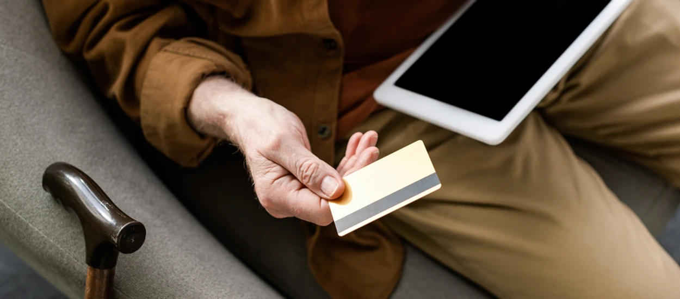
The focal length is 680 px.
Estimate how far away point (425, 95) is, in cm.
69.2
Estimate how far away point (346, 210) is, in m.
0.508
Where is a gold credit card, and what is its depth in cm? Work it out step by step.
Location: (384, 188)
Edges: (334, 219), (429, 160)
Apparent size = sqrt((429 - 334)^2 + (219 - 160)^2) = 112 px
True size ≈ 8.4 cm
Distance from the camera = focal length * true size / apparent size = 680 * 8.4 / 112 = 51.0 cm
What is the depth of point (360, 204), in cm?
50.6
